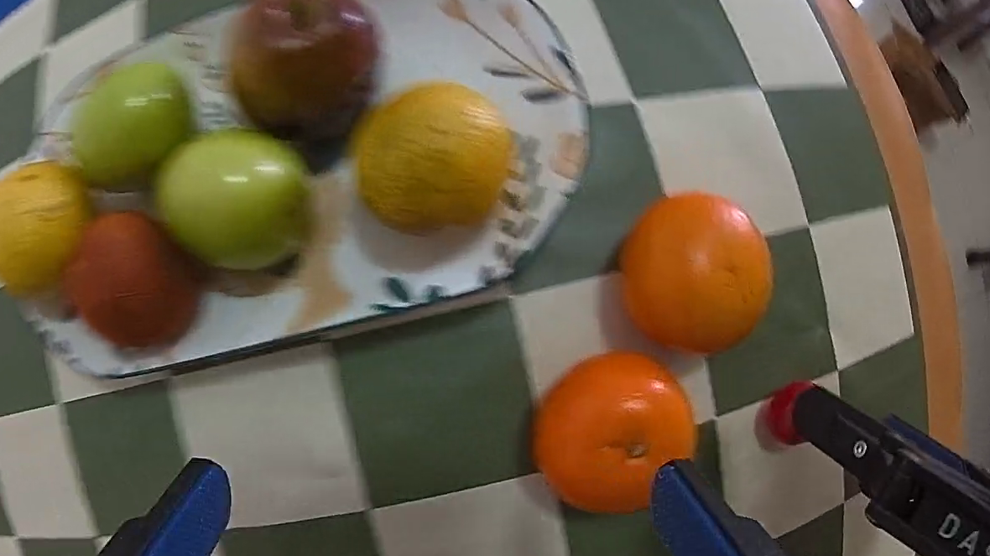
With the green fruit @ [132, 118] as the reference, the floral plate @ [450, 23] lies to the right in the picture.
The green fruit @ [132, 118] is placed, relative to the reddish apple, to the left in this shot.
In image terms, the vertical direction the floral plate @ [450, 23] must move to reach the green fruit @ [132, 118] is down.
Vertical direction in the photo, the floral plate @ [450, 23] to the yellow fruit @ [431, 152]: down.
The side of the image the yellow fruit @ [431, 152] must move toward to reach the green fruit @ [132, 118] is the left.
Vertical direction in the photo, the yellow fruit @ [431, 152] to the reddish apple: up.
